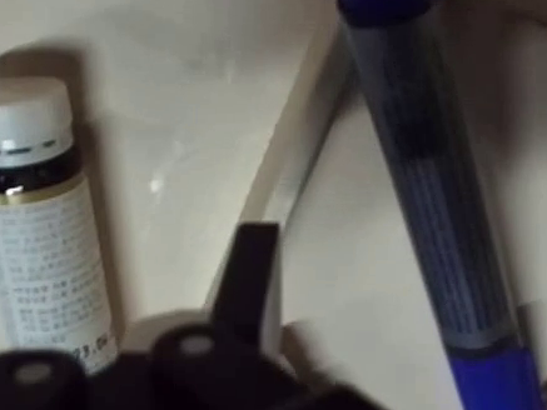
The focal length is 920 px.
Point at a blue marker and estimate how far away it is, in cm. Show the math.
Location: (438, 191)
Endpoints: (401, 209), (482, 189)
Size in the image = √((482 − 401)² + (209 − 189)²) = 83 px
True size ≈ 1.7 cm
Distance = focal length × true size ÷ size in the image = 920 × 1.7 ÷ 83 = 18.8 cm
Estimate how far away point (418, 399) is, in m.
0.238
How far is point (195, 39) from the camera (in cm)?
20.2
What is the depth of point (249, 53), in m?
0.204
